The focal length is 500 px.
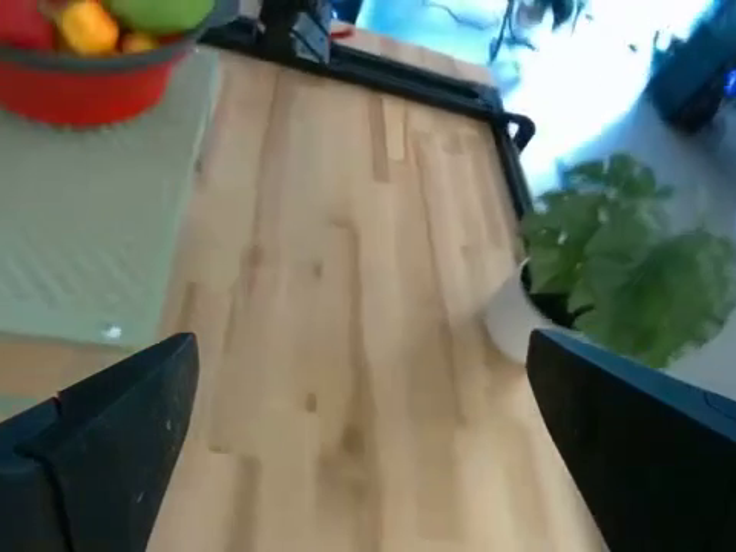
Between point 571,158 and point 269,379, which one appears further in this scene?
point 571,158

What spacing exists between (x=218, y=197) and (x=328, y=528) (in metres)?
0.347

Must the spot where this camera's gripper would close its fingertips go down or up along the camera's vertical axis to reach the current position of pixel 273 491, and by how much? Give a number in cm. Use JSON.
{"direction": "down", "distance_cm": 15.0}

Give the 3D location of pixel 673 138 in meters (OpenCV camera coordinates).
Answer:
(1.864, -0.840, 3.182)

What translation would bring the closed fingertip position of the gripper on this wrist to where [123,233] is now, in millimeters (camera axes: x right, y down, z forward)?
(-160, -45, 201)

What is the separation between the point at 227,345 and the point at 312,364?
7.9cm

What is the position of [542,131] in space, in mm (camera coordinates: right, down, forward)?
(918, -770, 2721)

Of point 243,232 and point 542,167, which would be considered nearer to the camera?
point 243,232

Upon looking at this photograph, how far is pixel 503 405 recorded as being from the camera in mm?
509

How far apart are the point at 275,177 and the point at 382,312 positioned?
207 millimetres

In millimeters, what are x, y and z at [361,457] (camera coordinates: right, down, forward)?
(-7, 154, 425)

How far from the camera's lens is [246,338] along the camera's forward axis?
1.478ft

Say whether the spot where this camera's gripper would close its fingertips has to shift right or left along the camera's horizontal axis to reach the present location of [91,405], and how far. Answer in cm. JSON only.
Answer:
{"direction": "left", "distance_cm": 4.1}

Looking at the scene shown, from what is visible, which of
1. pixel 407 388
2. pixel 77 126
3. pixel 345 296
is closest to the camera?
pixel 77 126

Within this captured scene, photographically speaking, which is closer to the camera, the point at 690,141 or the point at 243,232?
the point at 243,232

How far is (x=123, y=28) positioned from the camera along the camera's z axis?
0.969ft

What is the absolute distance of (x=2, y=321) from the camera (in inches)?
9.96

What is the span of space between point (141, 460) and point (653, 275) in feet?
1.243

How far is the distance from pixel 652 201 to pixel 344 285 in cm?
28.3

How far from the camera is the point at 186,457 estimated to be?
374 mm

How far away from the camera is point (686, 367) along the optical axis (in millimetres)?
1993

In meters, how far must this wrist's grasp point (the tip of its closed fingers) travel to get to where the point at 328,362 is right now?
0.364

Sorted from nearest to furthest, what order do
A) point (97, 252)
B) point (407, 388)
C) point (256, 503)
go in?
point (97, 252) < point (256, 503) < point (407, 388)

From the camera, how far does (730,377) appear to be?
2046 millimetres

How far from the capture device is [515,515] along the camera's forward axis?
44.5 cm

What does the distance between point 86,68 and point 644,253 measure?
0.389m

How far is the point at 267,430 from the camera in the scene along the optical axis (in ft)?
1.343
